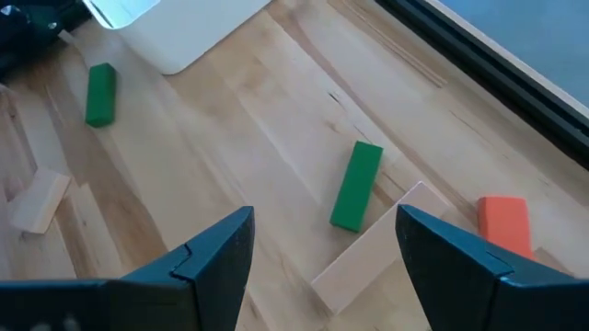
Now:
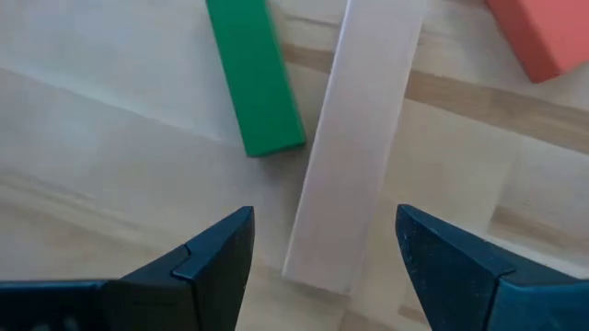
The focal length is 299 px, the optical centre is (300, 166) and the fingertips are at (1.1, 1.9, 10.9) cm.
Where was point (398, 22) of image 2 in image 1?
[430, 208]
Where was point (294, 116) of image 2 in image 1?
[361, 218]
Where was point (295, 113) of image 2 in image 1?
[362, 217]
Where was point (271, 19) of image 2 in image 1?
[377, 170]
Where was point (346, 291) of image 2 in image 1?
[335, 311]
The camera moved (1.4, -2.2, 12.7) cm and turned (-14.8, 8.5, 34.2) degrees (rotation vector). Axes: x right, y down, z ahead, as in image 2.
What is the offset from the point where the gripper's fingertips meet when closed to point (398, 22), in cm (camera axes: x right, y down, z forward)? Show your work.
In image 1: (430, 208)
Lens distortion: small
Without the rotation = (430, 208) rotated by (14.8, -8.5, -34.2) degrees = (364, 69)
Shift in y = 69 - 22 = 47 px
Pixels from centre = 69 - 166 = -97 px
Depth = (focal length * move down - pixels from centre * move ahead) / shift = (299 * (-2.2) - (-97) * 12.7) / 47 = (-657.8 - (-1231.9)) / 47 = 574.1 / 47 = 12.2 cm
Right of the camera = (x - centre x) * depth / focal length = (398 - 300) * 12.2 / 299 = 4.0 cm
Down from the camera = (y - centre y) * depth / focal length = (22 - 166) * 12.2 / 299 = -5.9 cm
From the fingertips = (right, down, depth) - fingertips = (4.0, -5.9, 12.2) - (1.1, 1.9, 10.9) = (2.9, -7.8, 1.3) cm
Between the fingers? no
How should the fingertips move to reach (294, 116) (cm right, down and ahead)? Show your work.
In image 1: (361, 218)
Lens distortion: small
Without the rotation = (361, 218) rotated by (14.8, -8.5, -34.2) degrees = (314, 115)
Shift in x = 314 - 294 = 20 px
Pixels from centre = 314 - 300 = 14 px
Depth = (focal length * move right - pixels from centre * move ahead) / shift = (299 * 1.4 - 14 * 12.7) / 20 = (418.6 - 177.8) / 20 = 240.8 / 20 = 12.0 cm
Right of the camera = (x - centre x) * depth / focal length = (294 - 300) * 12.0 / 299 = -0.2 cm
Down from the camera = (y - centre y) * depth / focal length = (116 - 166) * 12.0 / 299 = -2.0 cm
From the fingertips = (right, down, depth) - fingertips = (-0.2, -2.0, 12.0) - (1.1, 1.9, 10.9) = (-1.3, -3.9, 1.1) cm
Between the fingers? no
